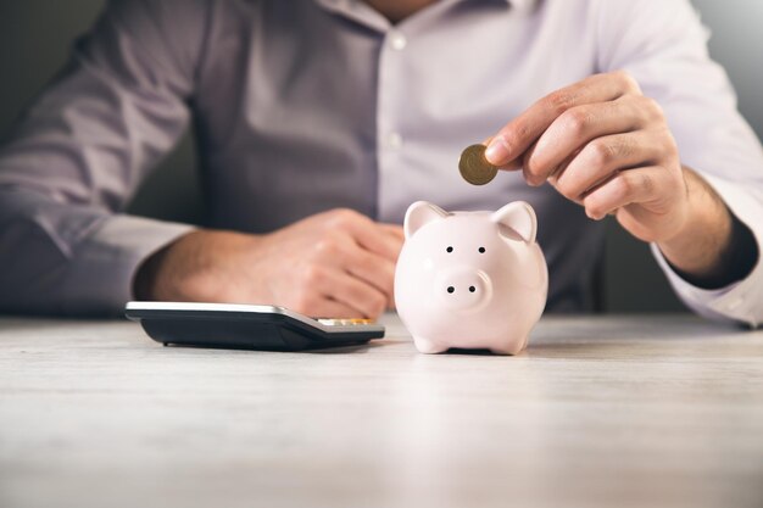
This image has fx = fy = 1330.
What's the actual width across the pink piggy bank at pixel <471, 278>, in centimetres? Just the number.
8.3
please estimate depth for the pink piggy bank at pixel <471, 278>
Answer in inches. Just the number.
28.0
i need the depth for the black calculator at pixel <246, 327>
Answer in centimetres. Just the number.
72.5
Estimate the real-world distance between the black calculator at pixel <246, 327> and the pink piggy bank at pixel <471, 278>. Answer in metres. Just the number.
0.125
